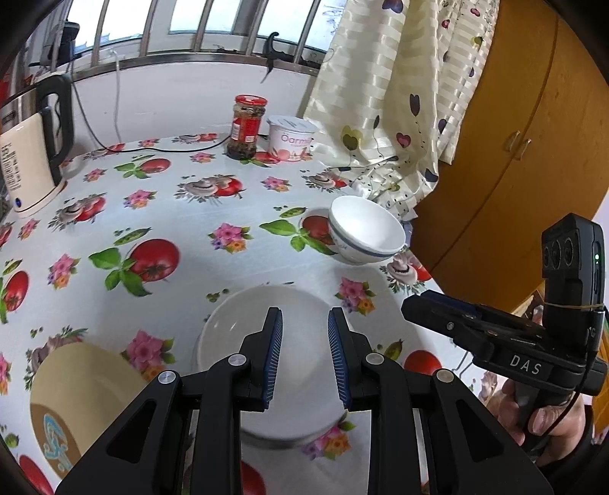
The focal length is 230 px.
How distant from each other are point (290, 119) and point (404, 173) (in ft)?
1.165

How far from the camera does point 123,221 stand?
25.9cm

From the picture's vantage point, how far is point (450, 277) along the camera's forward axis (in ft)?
2.999

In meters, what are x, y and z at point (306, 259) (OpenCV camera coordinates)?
(0.004, 0.005, 0.306)

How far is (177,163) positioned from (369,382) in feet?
1.584

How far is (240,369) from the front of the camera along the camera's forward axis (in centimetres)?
7.4

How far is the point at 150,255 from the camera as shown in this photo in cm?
24.1

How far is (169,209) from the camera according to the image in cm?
30.0

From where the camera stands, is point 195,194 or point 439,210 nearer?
point 195,194

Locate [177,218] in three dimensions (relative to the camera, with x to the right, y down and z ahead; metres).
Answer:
(-0.176, -0.053, 0.295)

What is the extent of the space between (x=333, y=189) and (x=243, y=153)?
0.666 feet

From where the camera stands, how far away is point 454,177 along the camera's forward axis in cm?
79.7

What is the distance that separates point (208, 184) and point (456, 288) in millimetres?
1044

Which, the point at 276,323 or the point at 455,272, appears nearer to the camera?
the point at 276,323

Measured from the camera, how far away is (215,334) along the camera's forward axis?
0.137 metres

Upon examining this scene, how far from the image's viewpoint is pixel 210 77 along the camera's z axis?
17.06 inches

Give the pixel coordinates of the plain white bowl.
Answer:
(304, 361)

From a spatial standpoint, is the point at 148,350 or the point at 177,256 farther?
the point at 177,256
